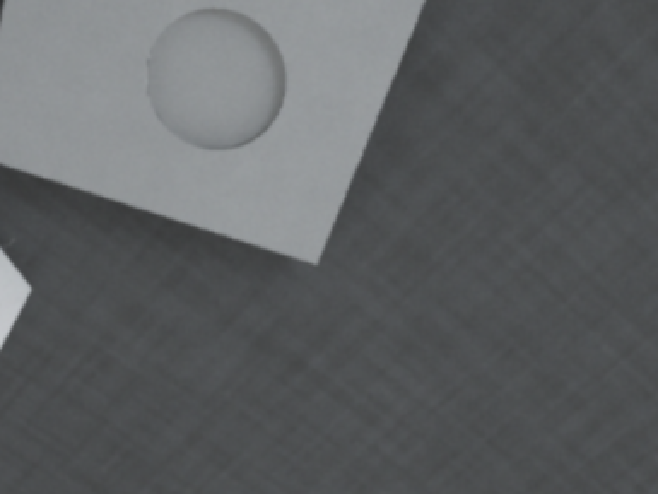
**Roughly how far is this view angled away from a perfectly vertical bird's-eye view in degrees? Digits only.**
24

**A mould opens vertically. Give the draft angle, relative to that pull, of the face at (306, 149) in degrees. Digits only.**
90

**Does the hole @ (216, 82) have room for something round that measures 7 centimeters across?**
no

